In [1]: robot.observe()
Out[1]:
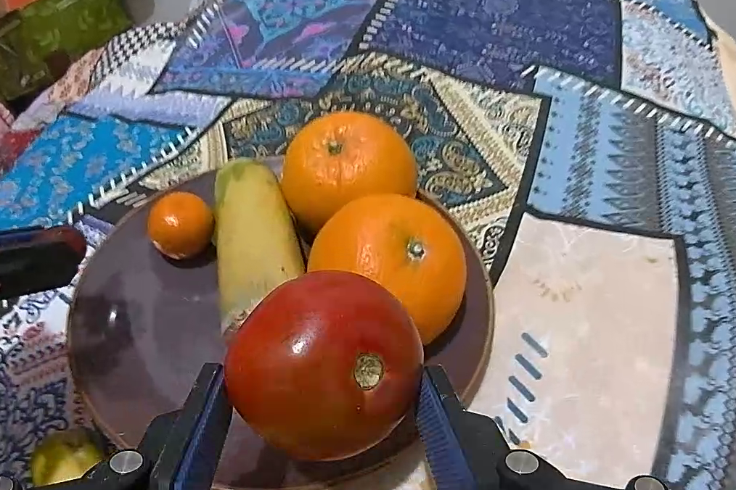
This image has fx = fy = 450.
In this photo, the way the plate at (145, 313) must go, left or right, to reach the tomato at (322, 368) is right.
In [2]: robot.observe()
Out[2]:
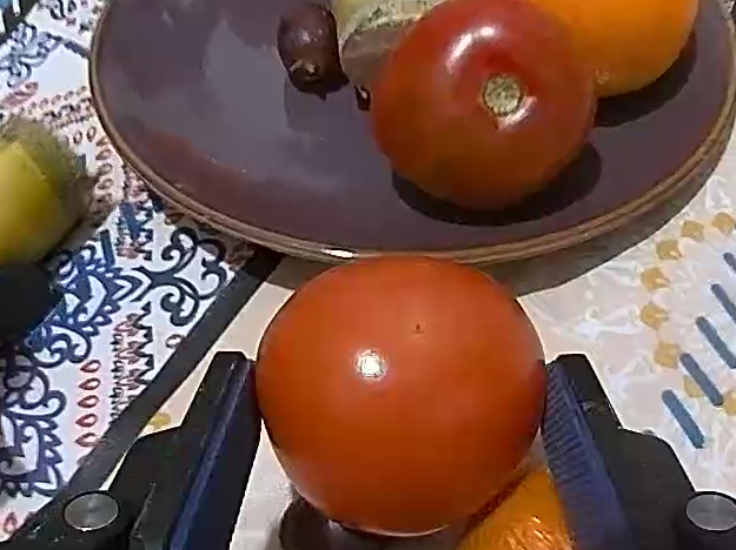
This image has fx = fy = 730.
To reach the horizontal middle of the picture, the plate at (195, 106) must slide right.
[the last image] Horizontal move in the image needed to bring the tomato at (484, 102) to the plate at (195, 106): left.
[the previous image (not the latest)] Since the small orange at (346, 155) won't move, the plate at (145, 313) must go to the right in the image to meet it.
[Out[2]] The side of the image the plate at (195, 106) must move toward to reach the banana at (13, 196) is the left.
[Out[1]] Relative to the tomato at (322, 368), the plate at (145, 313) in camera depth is farther.
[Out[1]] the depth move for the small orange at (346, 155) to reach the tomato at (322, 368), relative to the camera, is closer
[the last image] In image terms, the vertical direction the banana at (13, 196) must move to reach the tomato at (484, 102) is up.
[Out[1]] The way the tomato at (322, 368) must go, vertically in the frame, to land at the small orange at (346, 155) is up.
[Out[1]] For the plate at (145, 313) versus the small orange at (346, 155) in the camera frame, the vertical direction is down.
